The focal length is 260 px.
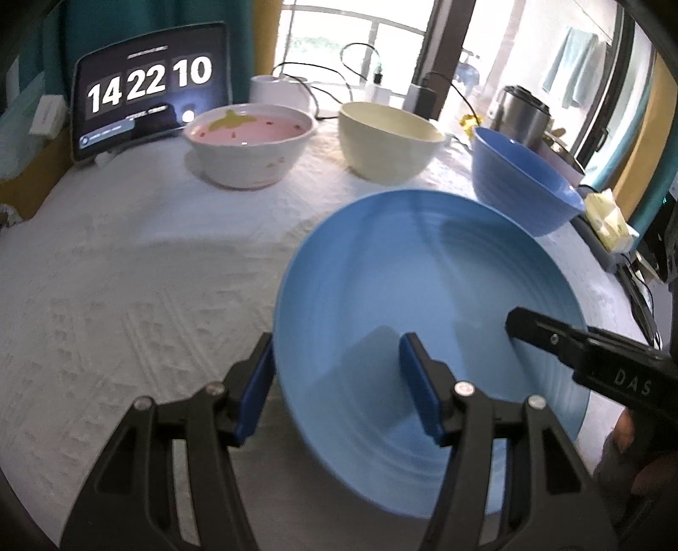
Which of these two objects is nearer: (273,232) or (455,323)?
(455,323)

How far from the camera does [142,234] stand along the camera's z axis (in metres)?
0.164

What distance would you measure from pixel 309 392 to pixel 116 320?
5.18 inches

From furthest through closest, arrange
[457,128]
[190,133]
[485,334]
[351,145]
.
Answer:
[457,128] → [351,145] → [190,133] → [485,334]

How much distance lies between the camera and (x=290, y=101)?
0.307 m

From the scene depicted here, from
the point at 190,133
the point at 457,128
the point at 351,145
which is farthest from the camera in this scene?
the point at 457,128

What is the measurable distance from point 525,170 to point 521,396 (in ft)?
1.035

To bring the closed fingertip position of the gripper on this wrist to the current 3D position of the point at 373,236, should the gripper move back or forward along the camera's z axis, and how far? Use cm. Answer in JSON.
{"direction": "forward", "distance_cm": 3.0}

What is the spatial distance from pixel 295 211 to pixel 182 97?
0.855 ft

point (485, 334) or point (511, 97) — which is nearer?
point (485, 334)

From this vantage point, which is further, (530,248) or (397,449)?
(530,248)

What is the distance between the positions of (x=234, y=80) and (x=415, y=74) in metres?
0.407

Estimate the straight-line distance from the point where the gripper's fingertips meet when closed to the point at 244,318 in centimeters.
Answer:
5.6

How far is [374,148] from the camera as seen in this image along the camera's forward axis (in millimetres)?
221

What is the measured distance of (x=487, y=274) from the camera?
6.31 inches

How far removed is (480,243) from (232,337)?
0.177 meters

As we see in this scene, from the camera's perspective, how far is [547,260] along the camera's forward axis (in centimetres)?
14.5

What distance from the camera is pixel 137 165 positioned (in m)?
0.220

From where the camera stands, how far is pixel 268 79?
29.7cm

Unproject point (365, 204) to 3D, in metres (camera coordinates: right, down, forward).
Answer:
(0.018, -0.043, 0.157)

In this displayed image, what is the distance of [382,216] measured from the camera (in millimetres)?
164

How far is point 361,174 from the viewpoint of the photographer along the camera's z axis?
0.261 meters

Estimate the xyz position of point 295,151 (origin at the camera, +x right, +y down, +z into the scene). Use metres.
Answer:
(-0.034, -0.099, 0.192)

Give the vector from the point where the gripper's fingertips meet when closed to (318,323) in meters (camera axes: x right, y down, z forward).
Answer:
(-0.009, -0.011, -0.006)

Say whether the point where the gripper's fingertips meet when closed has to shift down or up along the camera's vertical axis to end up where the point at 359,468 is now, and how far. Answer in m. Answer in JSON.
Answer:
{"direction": "down", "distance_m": 0.041}

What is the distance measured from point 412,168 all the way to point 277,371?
0.753ft

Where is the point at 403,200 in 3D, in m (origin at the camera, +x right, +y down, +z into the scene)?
(0.045, -0.050, 0.167)
